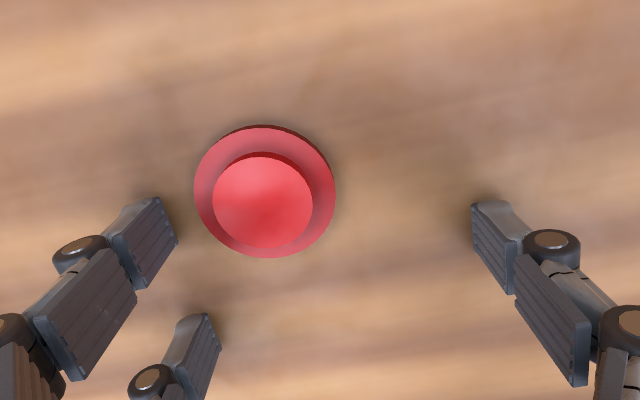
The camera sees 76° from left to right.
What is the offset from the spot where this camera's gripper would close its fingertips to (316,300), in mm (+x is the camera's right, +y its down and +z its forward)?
(-5, 17, 17)

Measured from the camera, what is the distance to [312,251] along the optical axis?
0.160 meters

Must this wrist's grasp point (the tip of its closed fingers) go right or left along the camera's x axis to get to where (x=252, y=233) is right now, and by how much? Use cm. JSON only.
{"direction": "left", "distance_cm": 2.7}

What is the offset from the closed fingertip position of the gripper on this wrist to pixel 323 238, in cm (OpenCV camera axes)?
(-0.2, -1.0, 0.6)

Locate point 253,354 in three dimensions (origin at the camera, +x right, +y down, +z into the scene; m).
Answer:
(-0.029, 0.068, 0.182)

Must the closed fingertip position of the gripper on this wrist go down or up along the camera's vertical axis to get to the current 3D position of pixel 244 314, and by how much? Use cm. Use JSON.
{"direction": "down", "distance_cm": 2.4}

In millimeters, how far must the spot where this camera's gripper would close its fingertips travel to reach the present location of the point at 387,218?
28

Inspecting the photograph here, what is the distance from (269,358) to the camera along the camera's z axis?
183 millimetres

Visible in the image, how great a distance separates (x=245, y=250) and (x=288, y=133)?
48 mm

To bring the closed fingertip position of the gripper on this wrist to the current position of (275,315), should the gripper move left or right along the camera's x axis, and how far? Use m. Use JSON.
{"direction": "left", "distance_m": 0.022}

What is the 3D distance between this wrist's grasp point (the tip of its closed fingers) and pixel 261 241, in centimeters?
2.7

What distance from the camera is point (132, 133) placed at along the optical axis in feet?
0.464

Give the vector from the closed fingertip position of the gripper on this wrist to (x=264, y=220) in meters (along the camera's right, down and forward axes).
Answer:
(-0.022, -0.017, -0.012)

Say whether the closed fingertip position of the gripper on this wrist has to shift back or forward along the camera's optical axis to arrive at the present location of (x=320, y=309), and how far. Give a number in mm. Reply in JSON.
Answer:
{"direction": "forward", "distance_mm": 19}

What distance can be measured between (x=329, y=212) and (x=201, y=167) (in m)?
0.047

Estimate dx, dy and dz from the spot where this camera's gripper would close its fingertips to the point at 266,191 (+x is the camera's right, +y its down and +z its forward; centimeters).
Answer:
(-2.1, -2.7, -1.6)

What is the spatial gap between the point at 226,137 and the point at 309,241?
48 mm

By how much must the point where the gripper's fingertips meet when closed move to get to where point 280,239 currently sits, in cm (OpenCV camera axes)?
(-1.7, -1.0, -0.8)

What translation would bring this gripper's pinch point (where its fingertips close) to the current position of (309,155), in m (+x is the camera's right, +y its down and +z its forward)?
(-0.007, -0.039, -0.013)

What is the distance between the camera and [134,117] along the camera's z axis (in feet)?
0.456
